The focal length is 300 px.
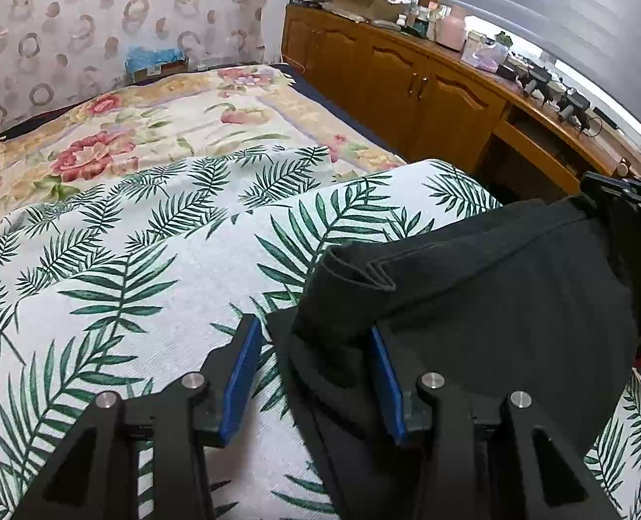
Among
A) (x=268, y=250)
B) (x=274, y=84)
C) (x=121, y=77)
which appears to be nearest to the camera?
(x=268, y=250)

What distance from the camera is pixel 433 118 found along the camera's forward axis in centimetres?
112.5

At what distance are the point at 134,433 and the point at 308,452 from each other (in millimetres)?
82

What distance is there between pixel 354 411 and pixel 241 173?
0.494 m

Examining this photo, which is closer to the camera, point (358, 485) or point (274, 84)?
point (358, 485)

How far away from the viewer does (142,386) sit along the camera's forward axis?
11.9cm

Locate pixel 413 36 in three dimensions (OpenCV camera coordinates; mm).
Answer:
(469, -1090, 1139)

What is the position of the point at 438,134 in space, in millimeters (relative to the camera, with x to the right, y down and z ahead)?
(505, -531, 1144)

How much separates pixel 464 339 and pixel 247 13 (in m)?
1.990

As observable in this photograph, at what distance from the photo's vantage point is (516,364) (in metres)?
0.126

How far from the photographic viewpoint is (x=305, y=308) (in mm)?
117

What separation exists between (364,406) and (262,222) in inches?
5.10

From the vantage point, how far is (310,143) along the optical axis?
29.81 inches

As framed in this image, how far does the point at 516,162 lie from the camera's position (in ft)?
3.929

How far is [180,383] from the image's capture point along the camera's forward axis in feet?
0.240

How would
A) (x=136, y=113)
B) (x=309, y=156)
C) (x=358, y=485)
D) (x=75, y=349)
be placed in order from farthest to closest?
1. (x=136, y=113)
2. (x=309, y=156)
3. (x=75, y=349)
4. (x=358, y=485)

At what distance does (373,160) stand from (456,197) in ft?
1.770

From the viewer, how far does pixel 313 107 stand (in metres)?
0.902

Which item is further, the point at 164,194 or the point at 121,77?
the point at 121,77

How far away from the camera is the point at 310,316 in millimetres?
115

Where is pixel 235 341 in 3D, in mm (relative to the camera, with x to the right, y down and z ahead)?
(-29, 28, 98)

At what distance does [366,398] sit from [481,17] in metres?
1.787

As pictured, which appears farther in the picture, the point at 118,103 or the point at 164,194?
the point at 118,103
